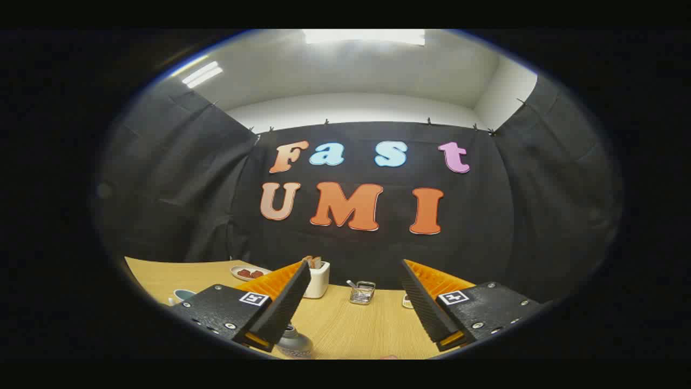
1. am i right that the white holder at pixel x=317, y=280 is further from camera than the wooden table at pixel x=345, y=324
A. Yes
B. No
A
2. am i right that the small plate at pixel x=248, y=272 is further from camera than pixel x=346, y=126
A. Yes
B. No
B
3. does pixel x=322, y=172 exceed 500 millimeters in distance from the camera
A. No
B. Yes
B
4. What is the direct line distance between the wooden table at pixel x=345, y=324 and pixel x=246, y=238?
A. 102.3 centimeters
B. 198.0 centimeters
A
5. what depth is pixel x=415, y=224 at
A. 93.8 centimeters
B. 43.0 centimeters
A
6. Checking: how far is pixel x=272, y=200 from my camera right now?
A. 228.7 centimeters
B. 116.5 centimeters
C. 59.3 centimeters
B
